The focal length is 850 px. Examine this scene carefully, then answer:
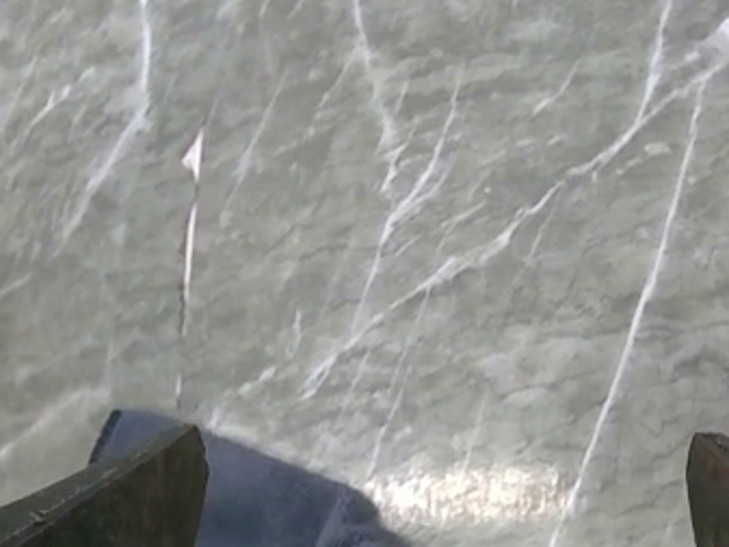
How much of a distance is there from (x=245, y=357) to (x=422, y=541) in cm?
10.7

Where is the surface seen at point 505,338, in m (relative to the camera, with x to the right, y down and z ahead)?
(0.052, 0.024, 0.310)

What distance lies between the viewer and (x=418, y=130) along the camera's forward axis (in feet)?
1.17

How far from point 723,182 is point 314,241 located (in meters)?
0.16

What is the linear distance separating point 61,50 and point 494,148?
0.786ft

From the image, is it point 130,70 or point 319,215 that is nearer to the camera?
point 319,215

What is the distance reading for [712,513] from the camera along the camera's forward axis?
0.13 m

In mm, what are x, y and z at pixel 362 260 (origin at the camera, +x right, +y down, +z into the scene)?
(0, -5, 345)

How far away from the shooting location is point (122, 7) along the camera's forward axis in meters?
0.45

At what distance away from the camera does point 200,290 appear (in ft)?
1.22

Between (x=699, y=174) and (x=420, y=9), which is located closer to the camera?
(x=699, y=174)

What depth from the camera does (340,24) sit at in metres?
0.39

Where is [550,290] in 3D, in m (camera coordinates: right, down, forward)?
(0.069, 0.006, 0.309)

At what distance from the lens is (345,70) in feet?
1.25

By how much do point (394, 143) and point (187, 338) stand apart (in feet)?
0.39

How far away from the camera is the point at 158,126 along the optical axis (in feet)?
1.35

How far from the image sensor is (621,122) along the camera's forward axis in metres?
0.32

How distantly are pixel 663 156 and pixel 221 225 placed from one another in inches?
7.31

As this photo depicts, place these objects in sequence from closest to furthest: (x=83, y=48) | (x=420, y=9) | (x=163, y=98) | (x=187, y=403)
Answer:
1. (x=187, y=403)
2. (x=420, y=9)
3. (x=163, y=98)
4. (x=83, y=48)

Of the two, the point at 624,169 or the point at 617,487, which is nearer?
the point at 617,487

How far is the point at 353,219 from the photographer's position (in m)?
0.35

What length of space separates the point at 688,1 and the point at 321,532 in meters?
0.25

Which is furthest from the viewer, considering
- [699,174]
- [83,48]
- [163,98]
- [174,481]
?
[83,48]
